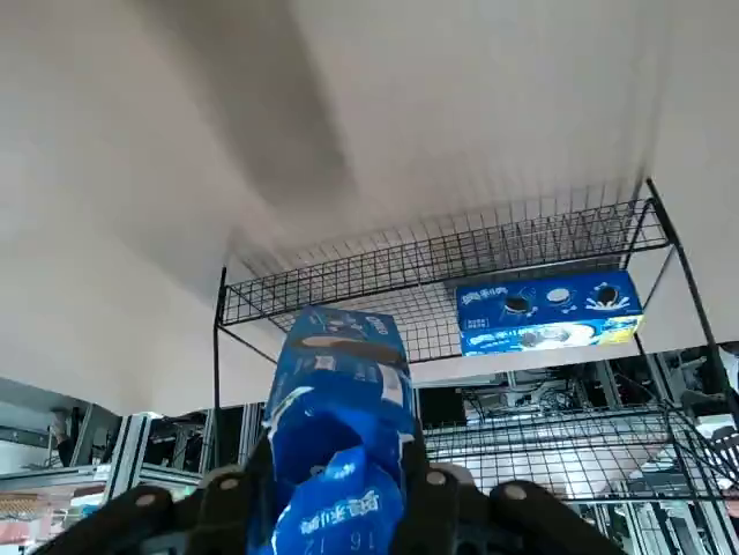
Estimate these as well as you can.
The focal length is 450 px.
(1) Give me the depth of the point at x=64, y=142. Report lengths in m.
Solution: Roughly 0.31 m from the viewpoint.
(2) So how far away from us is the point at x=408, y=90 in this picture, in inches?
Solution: Maybe 11 in.
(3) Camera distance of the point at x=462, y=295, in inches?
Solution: Approximately 18 in.
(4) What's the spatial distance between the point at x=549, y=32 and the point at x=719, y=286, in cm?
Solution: Looks like 42 cm.
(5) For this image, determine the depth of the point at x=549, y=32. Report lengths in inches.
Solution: It's 10 in away.
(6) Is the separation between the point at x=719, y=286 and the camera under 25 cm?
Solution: No
